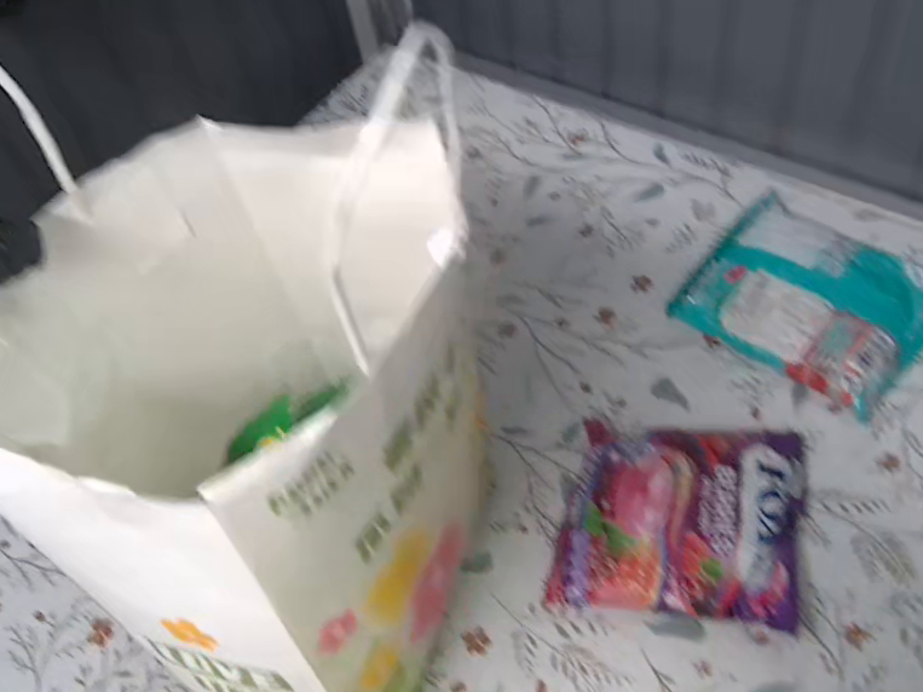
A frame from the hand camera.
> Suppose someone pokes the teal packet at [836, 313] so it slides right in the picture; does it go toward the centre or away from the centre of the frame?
away from the centre
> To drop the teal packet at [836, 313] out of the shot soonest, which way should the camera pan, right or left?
left
